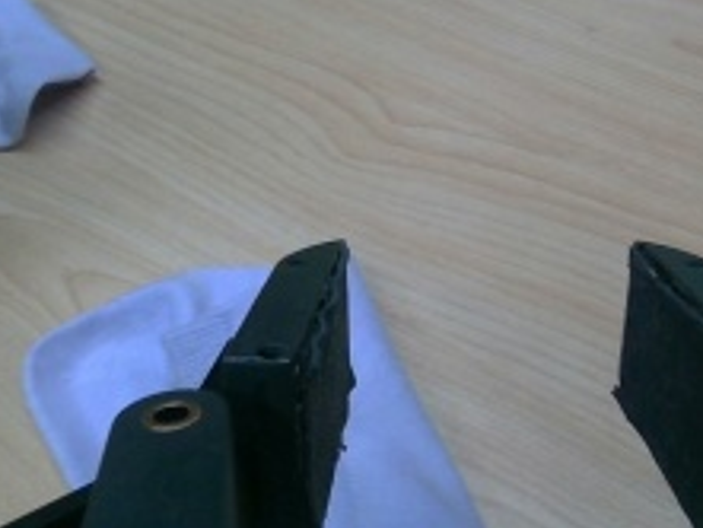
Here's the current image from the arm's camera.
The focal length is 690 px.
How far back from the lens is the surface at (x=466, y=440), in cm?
The surface at (x=466, y=440) sits about 18.0 cm away.
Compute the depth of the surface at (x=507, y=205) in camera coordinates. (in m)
I'd estimate 0.231 m.
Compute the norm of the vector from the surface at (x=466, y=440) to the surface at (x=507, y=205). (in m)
About 0.087 m apart.
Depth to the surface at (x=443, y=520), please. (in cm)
Approximately 15.8 cm.
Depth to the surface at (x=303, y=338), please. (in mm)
Looks like 77 mm.
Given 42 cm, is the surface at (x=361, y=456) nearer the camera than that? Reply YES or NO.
YES.
